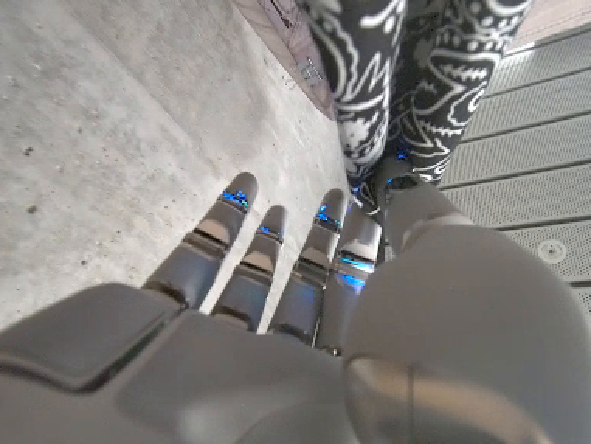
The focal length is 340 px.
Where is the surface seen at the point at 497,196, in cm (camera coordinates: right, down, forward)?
(69.6, -7.9, 113.8)

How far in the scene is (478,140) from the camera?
51.13 inches

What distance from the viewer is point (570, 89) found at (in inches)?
47.85

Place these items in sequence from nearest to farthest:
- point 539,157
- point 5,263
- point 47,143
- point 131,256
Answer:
1. point 5,263
2. point 47,143
3. point 131,256
4. point 539,157

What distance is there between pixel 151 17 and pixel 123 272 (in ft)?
1.14

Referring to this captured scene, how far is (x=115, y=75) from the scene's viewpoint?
0.48 meters

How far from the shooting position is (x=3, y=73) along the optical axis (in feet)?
1.25

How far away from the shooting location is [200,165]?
592 mm

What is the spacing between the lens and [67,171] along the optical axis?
16.26 inches

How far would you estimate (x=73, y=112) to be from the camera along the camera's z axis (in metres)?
0.43

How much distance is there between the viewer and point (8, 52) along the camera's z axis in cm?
39.0

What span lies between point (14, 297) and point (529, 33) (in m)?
0.72

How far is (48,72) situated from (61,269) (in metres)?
0.20

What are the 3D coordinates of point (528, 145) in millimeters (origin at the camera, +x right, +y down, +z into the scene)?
(831, -250, 1183)

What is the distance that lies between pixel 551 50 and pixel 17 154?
171.8cm

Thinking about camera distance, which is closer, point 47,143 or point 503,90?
point 47,143

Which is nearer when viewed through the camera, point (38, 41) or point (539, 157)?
point (38, 41)
